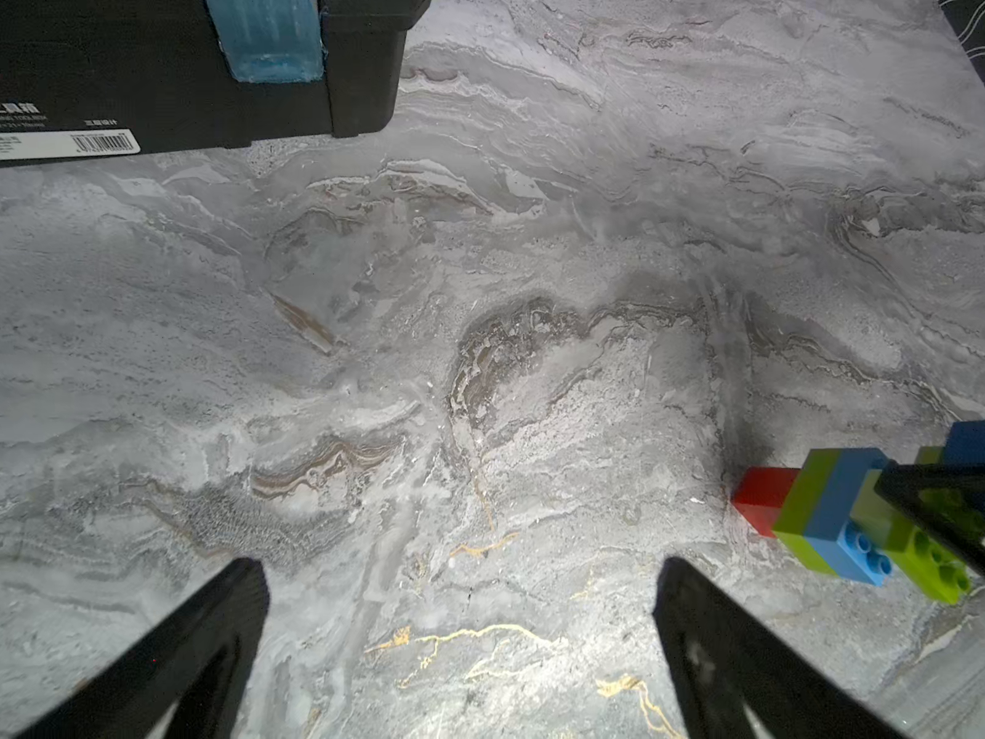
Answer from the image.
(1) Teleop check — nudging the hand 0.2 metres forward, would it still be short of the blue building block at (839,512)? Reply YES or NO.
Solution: NO
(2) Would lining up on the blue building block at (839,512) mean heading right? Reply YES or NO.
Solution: YES
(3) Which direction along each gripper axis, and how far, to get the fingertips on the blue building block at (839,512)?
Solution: right 0.207 metres, down 0.089 metres, forward 0.102 metres
